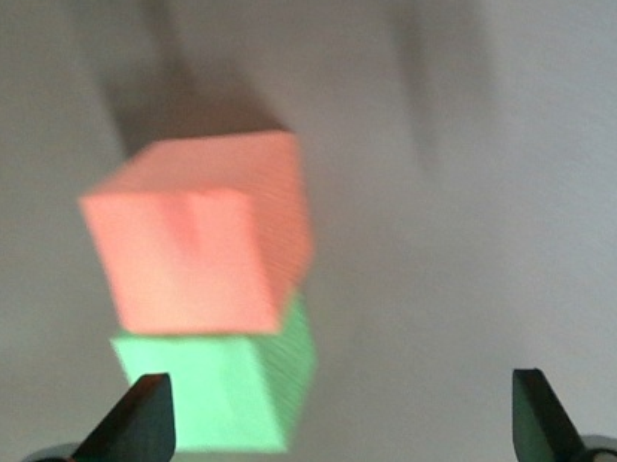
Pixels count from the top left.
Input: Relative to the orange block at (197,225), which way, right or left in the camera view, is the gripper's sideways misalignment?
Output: right
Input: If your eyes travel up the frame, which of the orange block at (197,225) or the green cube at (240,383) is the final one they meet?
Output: the orange block
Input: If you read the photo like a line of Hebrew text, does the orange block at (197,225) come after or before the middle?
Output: after
